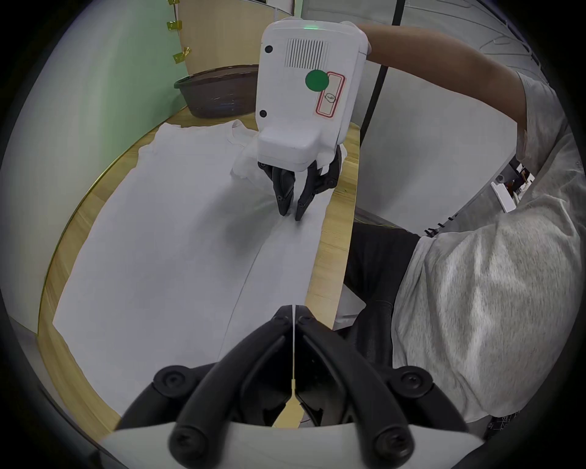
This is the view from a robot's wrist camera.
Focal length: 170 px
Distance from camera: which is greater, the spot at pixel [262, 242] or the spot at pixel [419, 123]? The spot at pixel [419, 123]
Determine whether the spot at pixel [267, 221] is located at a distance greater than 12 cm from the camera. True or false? True
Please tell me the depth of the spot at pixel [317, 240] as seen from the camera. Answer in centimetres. Approximately 25.0 cm
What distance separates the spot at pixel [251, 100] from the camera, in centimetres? Approximately 43.8 cm
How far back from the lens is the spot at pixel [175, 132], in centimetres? Approximately 38.4 cm
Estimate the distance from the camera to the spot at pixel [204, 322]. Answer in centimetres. Approximately 17.8 cm
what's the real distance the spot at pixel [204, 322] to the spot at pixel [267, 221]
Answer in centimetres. Approximately 16.6 cm
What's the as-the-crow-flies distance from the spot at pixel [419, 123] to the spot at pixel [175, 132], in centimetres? Approximately 98.3 cm
